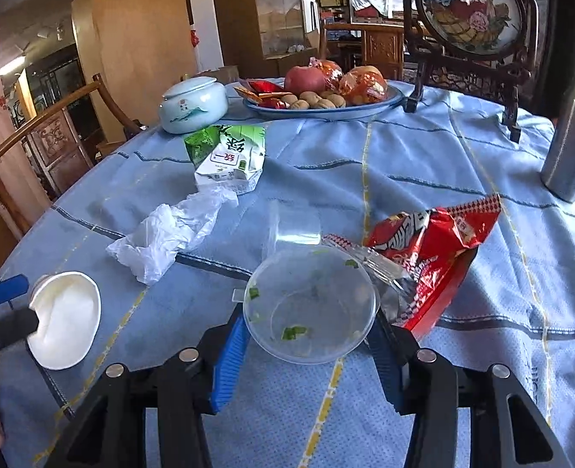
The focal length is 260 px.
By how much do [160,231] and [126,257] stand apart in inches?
1.34

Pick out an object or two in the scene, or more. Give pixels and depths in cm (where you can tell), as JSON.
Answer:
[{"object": "framed screen", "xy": [466, 20]}, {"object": "clear plastic bowl", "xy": [308, 302]}, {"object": "crumpled white plastic bag", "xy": [171, 234], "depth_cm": 18.3}, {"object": "pale lidded jar", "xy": [193, 105], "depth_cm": 39.1}, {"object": "fruit plate", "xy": [325, 97], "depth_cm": 41.1}, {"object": "red snack bag", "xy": [428, 247], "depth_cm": 11.1}]

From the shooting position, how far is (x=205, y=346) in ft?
0.276

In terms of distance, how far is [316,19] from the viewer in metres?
3.597

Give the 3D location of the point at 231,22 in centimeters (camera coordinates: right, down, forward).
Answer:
(-54.4, -185.3, 172.8)

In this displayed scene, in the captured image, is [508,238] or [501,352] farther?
[508,238]

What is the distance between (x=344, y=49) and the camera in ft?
9.508

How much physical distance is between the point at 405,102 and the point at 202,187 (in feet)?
1.274

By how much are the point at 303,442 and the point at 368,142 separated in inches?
12.72

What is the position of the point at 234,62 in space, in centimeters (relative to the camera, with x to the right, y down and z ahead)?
(-51.2, -156.0, 200.5)

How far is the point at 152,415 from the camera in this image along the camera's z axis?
114 mm

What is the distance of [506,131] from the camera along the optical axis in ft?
1.108

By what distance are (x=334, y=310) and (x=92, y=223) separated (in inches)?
12.62

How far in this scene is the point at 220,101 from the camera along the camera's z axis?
0.421 m

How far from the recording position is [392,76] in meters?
0.927

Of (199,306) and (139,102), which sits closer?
(199,306)

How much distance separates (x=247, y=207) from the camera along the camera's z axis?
0.796ft

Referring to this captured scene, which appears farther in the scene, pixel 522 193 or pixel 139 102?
pixel 139 102
